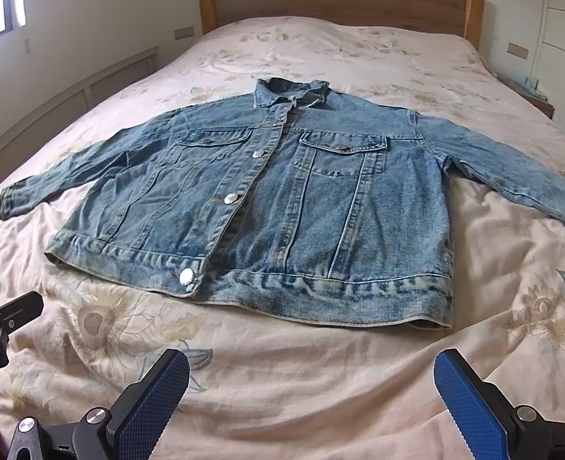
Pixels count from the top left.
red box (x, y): no red box in view
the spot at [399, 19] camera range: 136.4 cm
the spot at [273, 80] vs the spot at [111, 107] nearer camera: the spot at [273, 80]
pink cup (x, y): not in view
